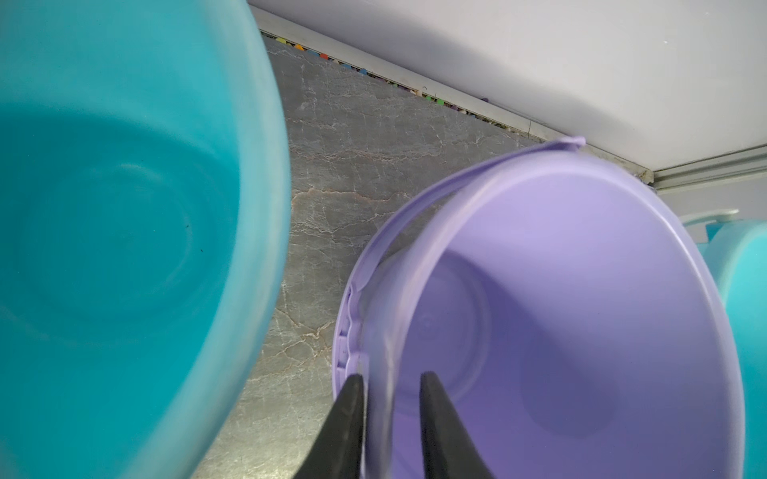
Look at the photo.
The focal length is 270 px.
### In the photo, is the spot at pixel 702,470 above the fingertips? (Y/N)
N.

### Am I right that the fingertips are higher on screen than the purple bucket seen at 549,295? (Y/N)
N.

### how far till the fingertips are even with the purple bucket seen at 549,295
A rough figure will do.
About 8 centimeters.

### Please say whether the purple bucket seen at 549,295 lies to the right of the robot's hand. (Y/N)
Y.

